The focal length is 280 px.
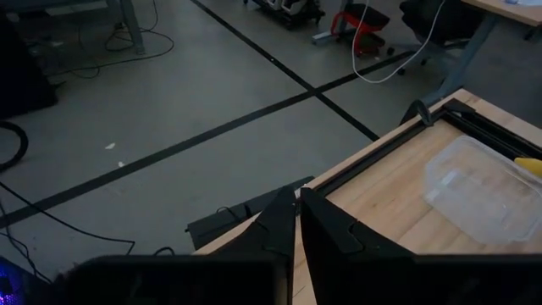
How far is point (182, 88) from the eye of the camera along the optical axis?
2.167 meters

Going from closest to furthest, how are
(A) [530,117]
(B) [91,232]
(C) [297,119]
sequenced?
(B) [91,232] → (C) [297,119] → (A) [530,117]

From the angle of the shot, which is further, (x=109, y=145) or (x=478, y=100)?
(x=109, y=145)

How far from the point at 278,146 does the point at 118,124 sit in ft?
3.568

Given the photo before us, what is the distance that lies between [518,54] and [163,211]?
3.953 metres

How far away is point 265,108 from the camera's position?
2078mm

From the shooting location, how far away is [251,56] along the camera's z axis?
260.8cm

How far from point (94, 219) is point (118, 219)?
11.3 centimetres

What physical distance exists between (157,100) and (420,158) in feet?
6.299

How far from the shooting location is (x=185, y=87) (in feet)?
7.150

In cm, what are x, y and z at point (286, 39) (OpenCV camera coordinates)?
(14.7, -123.7, 293.2)

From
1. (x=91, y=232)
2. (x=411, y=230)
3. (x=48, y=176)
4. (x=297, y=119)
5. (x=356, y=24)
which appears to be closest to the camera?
(x=411, y=230)

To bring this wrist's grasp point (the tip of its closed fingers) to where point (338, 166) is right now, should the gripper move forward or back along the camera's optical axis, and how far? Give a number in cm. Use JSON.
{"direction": "forward", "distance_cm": 42.1}

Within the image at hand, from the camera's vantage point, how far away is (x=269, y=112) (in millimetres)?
2048

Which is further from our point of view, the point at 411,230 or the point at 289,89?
the point at 289,89

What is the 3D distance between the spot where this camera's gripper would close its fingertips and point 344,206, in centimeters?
39.4

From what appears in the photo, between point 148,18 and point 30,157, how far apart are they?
2.066 metres

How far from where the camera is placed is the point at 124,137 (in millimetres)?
1753

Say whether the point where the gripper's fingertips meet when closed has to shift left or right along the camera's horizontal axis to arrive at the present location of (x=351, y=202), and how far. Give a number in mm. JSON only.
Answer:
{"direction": "right", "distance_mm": 130}

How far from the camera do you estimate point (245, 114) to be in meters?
2.004

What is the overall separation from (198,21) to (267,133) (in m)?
1.933

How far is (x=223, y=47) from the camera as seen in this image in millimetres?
2681

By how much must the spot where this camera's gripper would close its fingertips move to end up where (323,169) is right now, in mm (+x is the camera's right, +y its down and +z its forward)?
(299, 68, 1586)

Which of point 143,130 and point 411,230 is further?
point 143,130

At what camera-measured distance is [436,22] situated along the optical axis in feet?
7.354

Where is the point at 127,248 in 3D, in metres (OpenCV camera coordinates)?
(-0.680, 0.438, 1.272)

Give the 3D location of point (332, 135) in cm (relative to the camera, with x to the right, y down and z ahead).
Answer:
(41.6, -13.2, 192.0)
